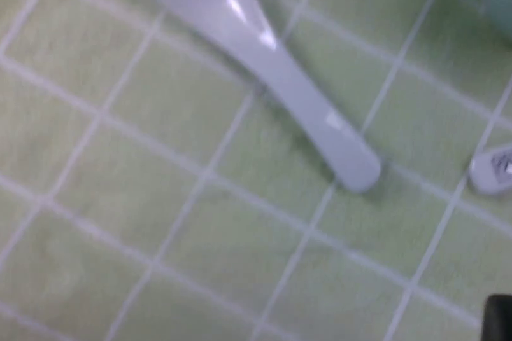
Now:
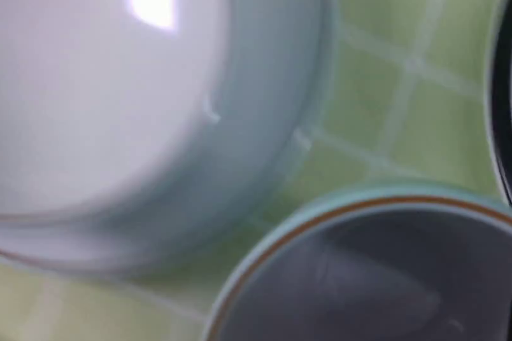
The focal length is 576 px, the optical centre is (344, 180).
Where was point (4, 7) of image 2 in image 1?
out of view
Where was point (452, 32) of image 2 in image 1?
out of view
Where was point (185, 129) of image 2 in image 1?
out of view
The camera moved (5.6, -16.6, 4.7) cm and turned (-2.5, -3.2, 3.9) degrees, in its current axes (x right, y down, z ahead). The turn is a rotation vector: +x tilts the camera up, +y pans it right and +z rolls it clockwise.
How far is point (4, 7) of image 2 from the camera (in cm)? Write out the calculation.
In image 1: out of view, so can't triangulate
Estimated depth ≈ 20.7 cm
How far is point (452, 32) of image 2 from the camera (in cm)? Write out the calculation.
In image 1: out of view, so can't triangulate
Estimated depth ≈ 21.5 cm
